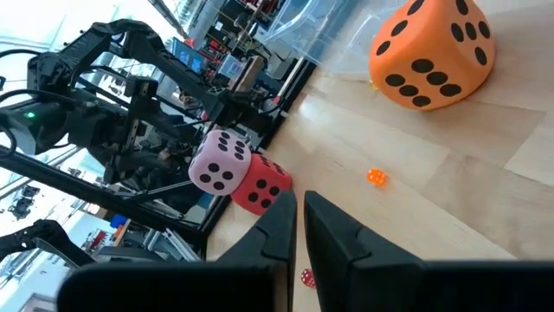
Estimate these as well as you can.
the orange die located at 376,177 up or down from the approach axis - down
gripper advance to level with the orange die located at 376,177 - 17.4 centimeters
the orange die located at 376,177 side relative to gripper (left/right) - right
